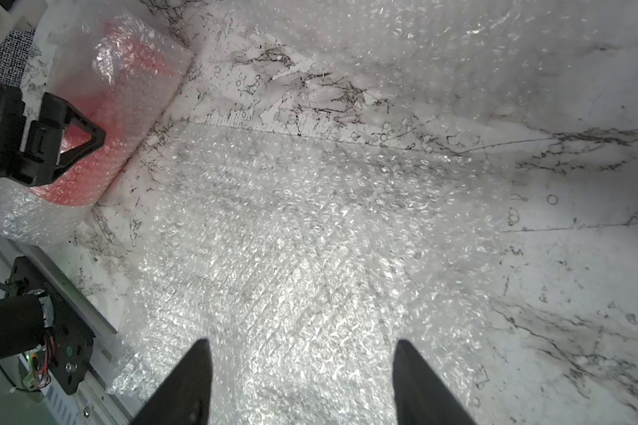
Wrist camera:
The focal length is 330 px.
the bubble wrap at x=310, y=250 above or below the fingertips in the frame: above
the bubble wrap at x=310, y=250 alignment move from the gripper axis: right 0.1in, down 3.3in
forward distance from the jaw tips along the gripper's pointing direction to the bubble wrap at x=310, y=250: 6.0in
